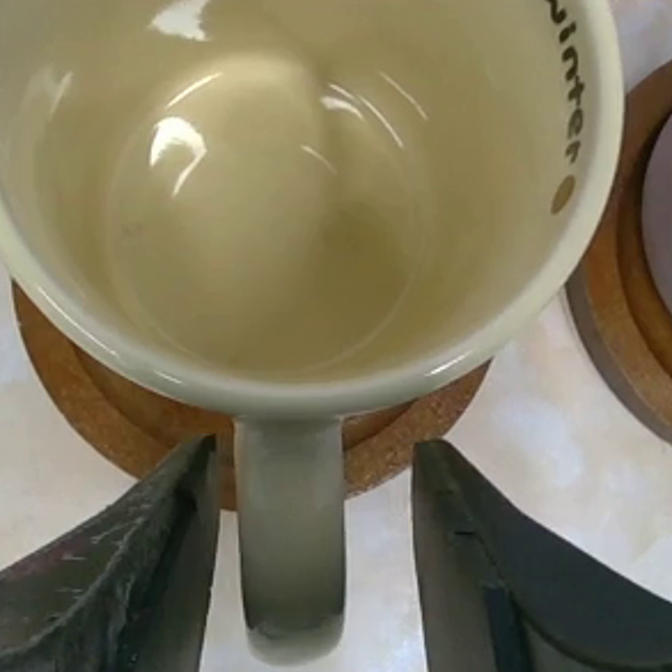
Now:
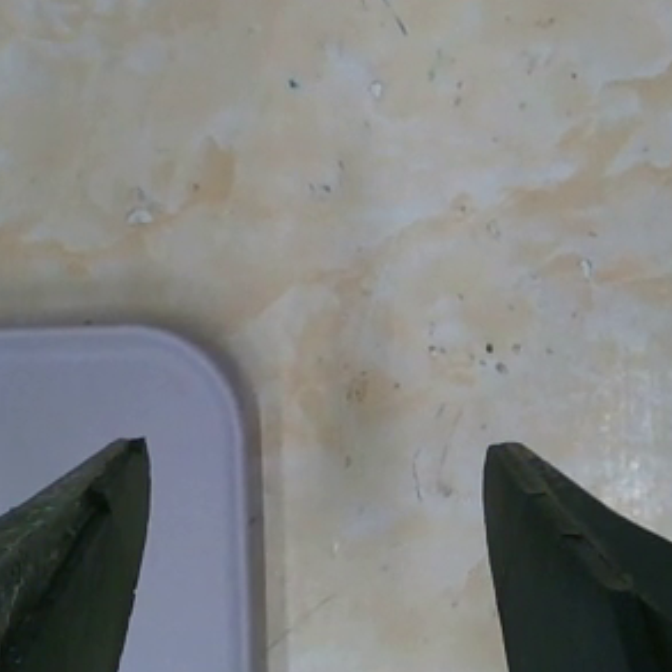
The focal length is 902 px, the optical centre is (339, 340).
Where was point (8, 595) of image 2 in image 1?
on the gripper
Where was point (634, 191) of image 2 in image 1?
out of view
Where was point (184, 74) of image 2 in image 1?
out of view
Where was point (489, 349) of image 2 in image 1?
out of view
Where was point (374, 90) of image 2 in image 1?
out of view
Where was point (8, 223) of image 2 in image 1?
out of view
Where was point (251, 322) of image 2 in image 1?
out of view
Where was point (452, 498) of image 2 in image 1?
out of view
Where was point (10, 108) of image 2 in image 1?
out of view
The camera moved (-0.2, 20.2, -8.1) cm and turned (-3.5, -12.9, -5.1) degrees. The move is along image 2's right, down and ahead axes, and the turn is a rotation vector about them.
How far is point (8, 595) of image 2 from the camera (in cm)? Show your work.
In image 1: it moves with the camera, so can't triangulate
Depth ≈ 8.6 cm
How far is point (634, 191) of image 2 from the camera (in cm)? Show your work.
In image 1: out of view, so can't triangulate
Depth ≈ 27.1 cm
